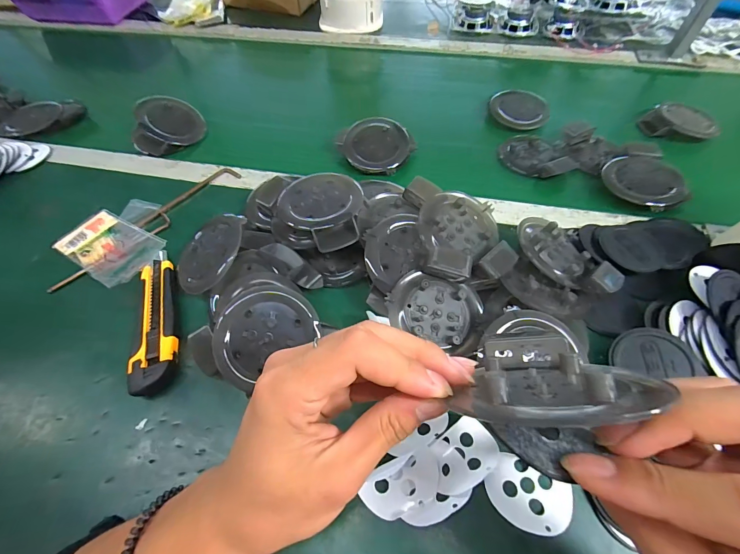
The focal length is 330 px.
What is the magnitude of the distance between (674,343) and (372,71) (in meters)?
0.776

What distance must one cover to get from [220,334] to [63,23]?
0.956 m

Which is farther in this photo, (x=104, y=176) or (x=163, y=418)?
(x=104, y=176)

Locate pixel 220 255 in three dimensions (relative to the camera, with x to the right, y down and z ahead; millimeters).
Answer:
(-146, -21, 321)

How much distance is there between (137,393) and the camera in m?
0.279

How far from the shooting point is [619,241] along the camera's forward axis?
13.97 inches

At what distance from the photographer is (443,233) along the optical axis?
332mm

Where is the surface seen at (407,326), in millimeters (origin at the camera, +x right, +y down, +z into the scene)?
(34, 45, 297)

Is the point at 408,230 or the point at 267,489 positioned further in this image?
the point at 408,230

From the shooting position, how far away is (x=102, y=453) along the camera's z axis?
26.2 centimetres

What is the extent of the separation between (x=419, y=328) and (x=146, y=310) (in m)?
0.262

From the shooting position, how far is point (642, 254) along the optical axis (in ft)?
1.128

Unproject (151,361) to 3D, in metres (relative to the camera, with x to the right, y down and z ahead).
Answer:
(-0.194, 0.075, 0.292)

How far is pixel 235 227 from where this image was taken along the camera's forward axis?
0.330 m

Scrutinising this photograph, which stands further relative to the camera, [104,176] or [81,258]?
[104,176]

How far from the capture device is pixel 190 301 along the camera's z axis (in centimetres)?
33.5

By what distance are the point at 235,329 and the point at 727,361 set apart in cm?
40.4

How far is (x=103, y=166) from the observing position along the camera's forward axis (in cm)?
47.3

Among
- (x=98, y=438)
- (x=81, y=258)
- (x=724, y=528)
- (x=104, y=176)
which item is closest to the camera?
(x=724, y=528)

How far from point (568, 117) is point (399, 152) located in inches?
22.12

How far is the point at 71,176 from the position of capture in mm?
463

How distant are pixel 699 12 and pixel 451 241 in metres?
0.631

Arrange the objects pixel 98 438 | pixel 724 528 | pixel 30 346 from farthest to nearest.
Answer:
pixel 30 346
pixel 98 438
pixel 724 528
